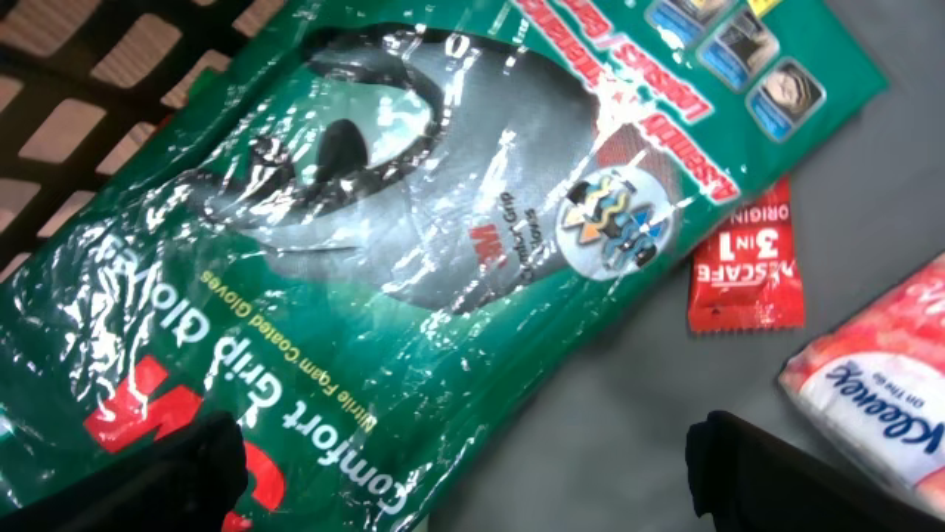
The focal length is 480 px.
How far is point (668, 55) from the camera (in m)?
0.128
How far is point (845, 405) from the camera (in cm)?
12.8
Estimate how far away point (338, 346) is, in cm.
13.8
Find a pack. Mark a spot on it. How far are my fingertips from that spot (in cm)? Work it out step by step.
Where the fingertips would meet: at (469, 437), depth: about 9.5 cm
Pack: at (448, 169), depth: about 13.5 cm
Forward = object depth - fingertip depth = 13.5 - 9.5 = 4.0 cm
Right of the fingertips: about -0.6 cm
Down from the fingertips: about -6.1 cm
Straight-line distance = sqrt(forward^2 + right^2 + down^2) = sqrt(4.0^2 + (-0.6)^2 + (-6.1)^2) = 7.3 cm
